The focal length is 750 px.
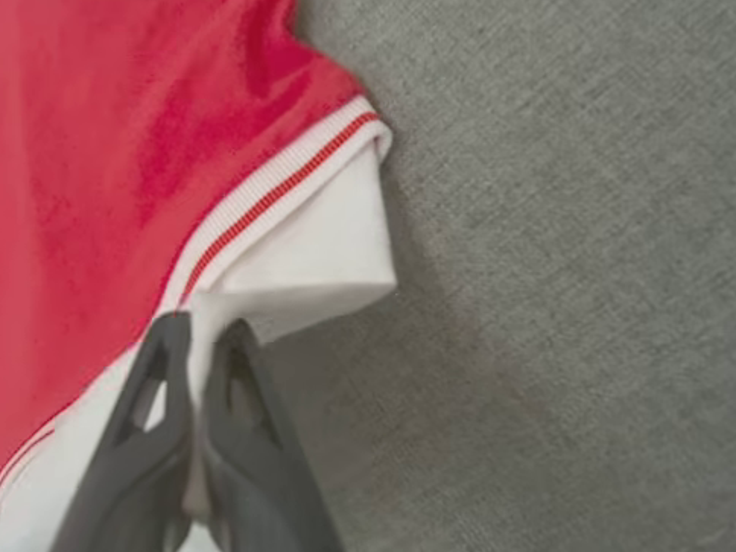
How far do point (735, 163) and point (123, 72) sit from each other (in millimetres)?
149

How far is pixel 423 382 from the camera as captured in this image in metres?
0.15

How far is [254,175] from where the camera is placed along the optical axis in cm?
17.0

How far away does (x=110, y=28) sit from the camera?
0.692ft

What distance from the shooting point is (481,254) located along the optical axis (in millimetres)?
151

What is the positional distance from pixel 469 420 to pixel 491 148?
2.10 inches

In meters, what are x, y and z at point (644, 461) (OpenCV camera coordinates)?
(0.043, 0.030, 0.128)

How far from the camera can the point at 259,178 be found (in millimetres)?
169

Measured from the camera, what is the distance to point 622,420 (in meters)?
0.13

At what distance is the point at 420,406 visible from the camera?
0.15 meters

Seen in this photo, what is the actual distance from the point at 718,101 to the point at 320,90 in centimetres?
8.0

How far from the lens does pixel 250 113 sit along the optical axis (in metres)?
0.18

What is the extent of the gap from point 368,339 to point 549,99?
58mm

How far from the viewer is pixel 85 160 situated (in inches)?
8.04

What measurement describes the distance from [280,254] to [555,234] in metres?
0.05

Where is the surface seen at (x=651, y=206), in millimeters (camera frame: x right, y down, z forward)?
(47, -12, 139)

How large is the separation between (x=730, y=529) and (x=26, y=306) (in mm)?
178

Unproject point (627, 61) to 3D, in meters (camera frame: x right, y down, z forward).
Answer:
(0.045, -0.038, 0.146)
